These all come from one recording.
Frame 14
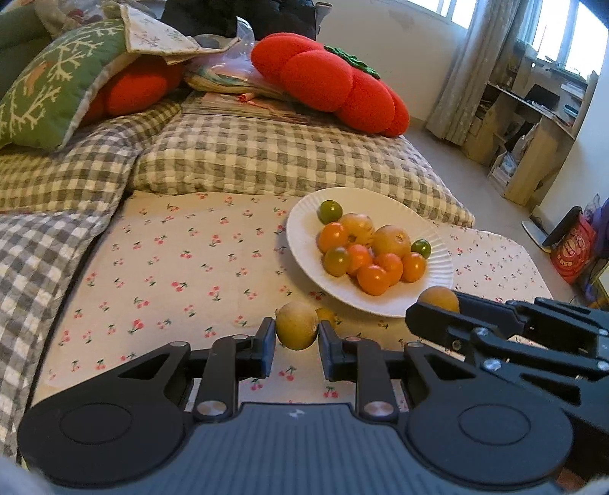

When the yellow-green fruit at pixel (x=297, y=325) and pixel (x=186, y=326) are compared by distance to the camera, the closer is the yellow-green fruit at pixel (x=297, y=325).
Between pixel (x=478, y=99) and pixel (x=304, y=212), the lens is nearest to pixel (x=304, y=212).
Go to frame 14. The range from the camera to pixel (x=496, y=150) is 73.2 inches.
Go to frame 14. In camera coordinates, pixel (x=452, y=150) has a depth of 78.2 inches.
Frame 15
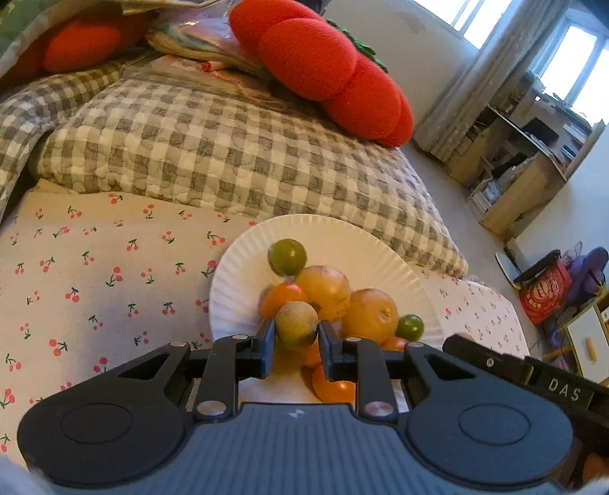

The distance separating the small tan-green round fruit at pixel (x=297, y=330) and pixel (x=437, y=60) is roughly 96.0 inches.
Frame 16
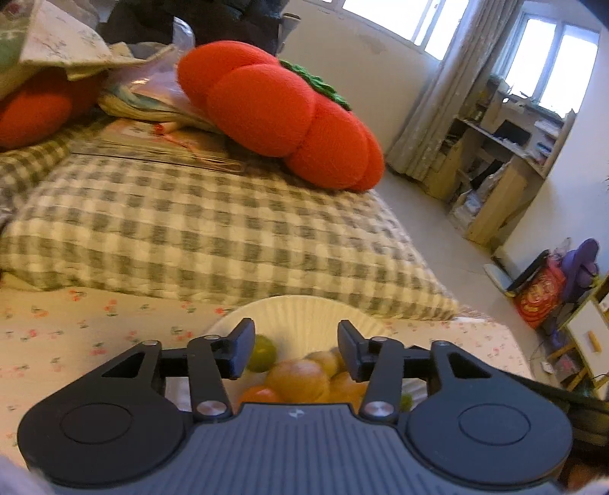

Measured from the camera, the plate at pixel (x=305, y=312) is 9.9 inches away.
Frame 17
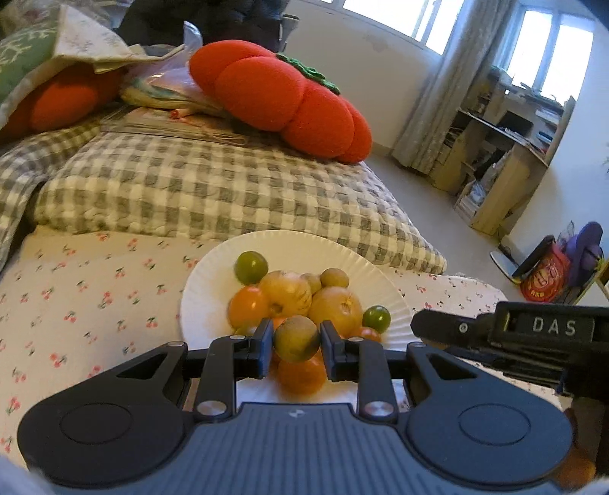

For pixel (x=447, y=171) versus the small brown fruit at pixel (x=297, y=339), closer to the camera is the small brown fruit at pixel (x=297, y=339).
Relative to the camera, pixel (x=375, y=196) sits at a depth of 16.0 inches.
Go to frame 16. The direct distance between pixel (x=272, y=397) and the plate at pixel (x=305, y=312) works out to 3.7 inches.
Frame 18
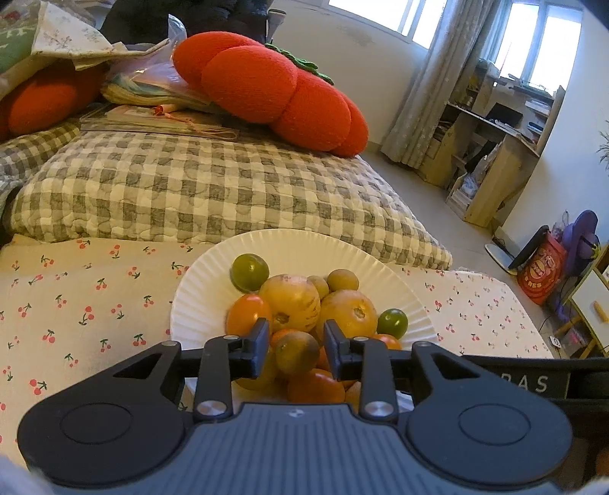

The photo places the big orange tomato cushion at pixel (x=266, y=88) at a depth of 12.4 inches.
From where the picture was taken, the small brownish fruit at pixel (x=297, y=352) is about 6.3 inches away.
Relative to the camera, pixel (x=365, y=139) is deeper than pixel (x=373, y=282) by 7.3 inches.
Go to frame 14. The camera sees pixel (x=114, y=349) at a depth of 8.9 inches.
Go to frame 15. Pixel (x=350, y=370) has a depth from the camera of 3.8 inches.
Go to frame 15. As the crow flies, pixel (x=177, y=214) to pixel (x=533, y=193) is 83.9 inches.
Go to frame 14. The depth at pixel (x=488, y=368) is 3.0 inches.
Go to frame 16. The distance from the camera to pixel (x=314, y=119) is 12.5 inches.
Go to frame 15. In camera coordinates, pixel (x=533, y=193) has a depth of 55.0 inches.
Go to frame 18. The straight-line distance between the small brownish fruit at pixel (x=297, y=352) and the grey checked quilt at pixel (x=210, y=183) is 7.9 inches.
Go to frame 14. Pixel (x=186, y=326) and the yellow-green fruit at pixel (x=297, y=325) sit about 6.3 inches from each other.
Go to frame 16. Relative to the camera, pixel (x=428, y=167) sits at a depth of 81.9 inches.
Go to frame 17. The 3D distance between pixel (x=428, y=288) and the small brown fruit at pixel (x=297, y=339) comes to 12.3 inches.
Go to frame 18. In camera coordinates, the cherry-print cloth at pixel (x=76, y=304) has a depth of 7.4 inches.
